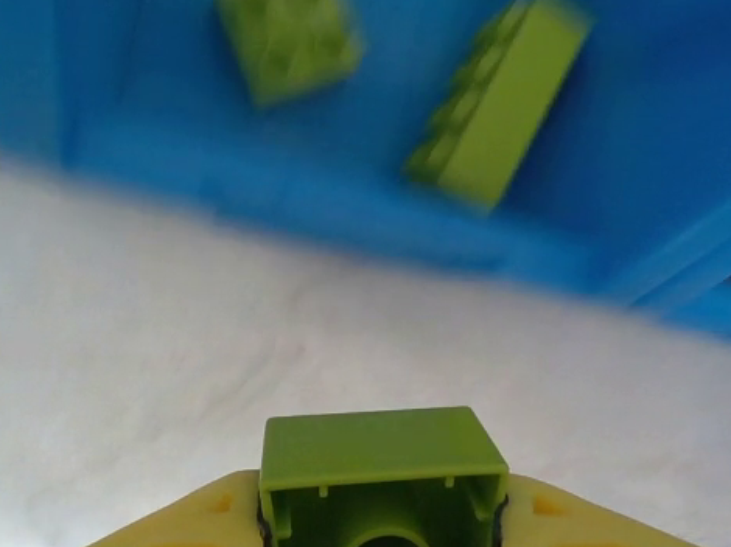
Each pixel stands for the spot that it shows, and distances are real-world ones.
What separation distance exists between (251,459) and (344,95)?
0.118m

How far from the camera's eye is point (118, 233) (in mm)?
177

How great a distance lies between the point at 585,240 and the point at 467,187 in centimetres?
3.5

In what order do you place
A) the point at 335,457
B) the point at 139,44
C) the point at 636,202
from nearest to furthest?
1. the point at 335,457
2. the point at 636,202
3. the point at 139,44

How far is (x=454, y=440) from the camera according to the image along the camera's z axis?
0.079m

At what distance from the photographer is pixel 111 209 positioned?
17.6cm

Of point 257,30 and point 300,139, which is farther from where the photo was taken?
point 300,139

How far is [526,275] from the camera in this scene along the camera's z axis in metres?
0.156

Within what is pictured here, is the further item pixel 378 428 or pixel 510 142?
pixel 510 142

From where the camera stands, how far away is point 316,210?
140 millimetres

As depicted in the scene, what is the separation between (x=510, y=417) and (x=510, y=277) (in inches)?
3.19

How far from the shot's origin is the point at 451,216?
146 millimetres

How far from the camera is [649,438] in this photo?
0.780 ft

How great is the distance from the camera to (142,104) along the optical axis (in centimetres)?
17.5

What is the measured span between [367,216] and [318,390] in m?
0.076

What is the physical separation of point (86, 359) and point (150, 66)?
8.6 centimetres

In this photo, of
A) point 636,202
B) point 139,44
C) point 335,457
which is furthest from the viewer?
point 139,44

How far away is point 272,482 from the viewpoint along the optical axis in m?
0.071

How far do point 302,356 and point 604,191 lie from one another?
0.102m

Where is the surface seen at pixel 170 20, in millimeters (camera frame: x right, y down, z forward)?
(-56, -72, 176)

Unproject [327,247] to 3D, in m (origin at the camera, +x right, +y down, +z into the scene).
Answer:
(-0.012, -0.008, 0.196)

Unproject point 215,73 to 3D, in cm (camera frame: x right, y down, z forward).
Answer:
(-4.4, -5.9, 18.1)

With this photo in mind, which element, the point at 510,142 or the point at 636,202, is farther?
the point at 510,142
